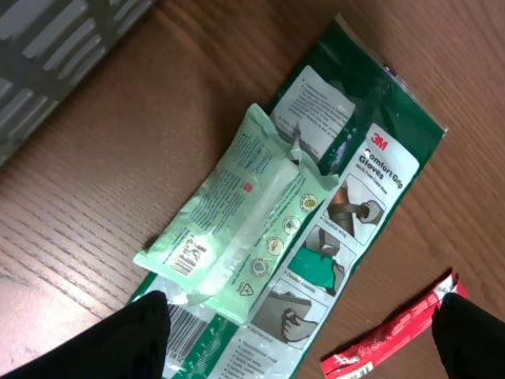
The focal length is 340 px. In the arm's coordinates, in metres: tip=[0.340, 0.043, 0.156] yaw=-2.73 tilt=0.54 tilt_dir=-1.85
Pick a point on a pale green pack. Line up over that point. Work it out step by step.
Pale green pack: at (217, 252)
Where the gripper would land: (224, 234)
Gap right in the image: about -0.005 m
Gap up in the image: about -0.011 m
Image right, in the arm's axes = (cos(yaw), sin(yaw)) = (cos(-2.73), sin(-2.73)) = (-0.916, -0.400)
Image up, in the arm's axes = (-sin(yaw), cos(yaw)) = (0.400, -0.916)
Move = gap right * image right + gap up * image up = -0.005 * (-0.916, -0.400) + (-0.011) * (0.400, -0.916) = (0.000, 0.012) m
Target = tip + move = (0.340, 0.043) + (0.000, 0.012) = (0.340, 0.055) m
Distance to move = sqrt(0.000^2 + 0.012^2) = 0.012 m
Lined up to begin with (within 0.02 m)? 0.012 < 0.02, so yes
